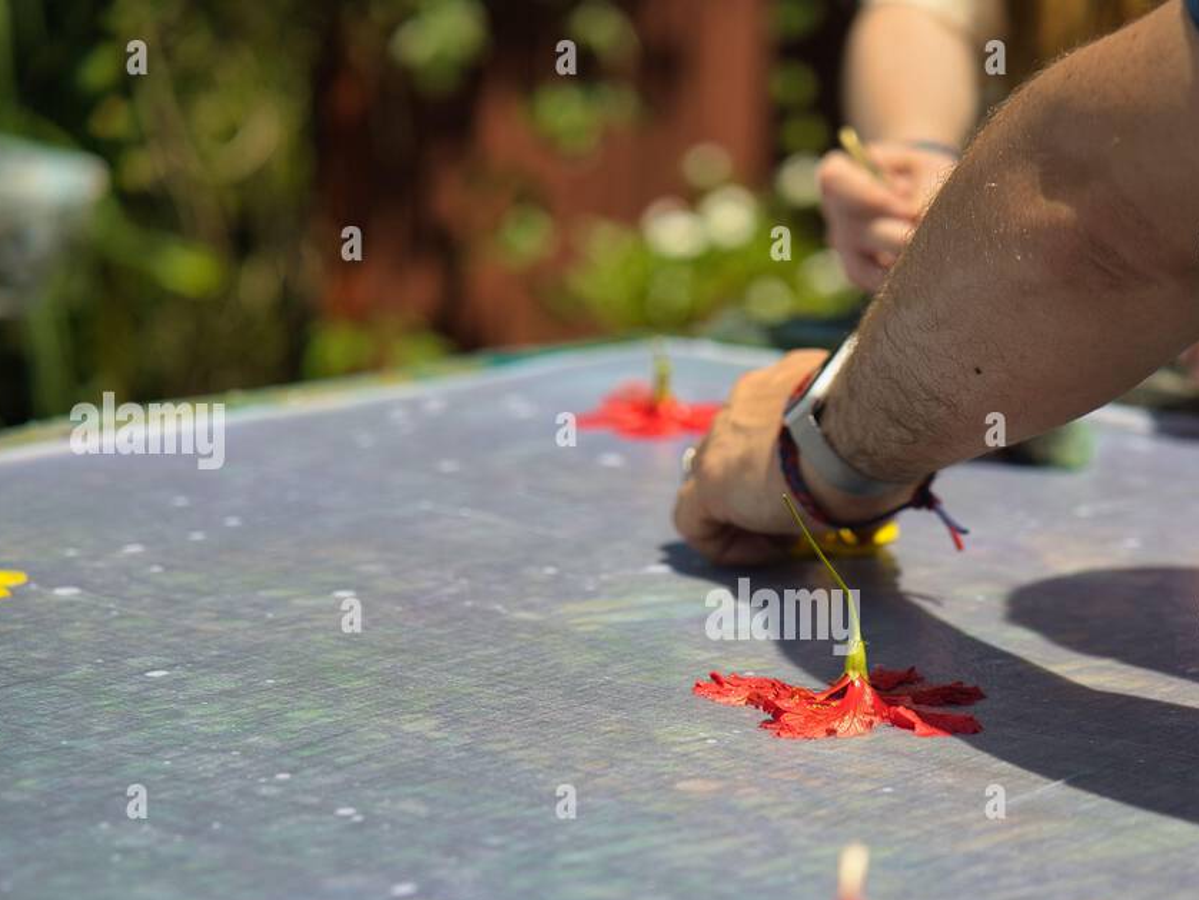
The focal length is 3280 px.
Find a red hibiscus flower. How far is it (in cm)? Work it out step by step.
Position in the image: (849, 688)
Endpoints: (696, 681), (979, 700)
Size in the image = sqrt((979 - 696)**2 + (700 - 681)**2) = 284 px
Physical size ~ 10.3 cm
Distance from the camera = focal length * physical size / size in the image = 3280 * 10.3 / 284 = 119.0 cm
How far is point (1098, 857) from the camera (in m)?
1.075
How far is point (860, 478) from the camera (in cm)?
129.1
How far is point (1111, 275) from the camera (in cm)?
109.4
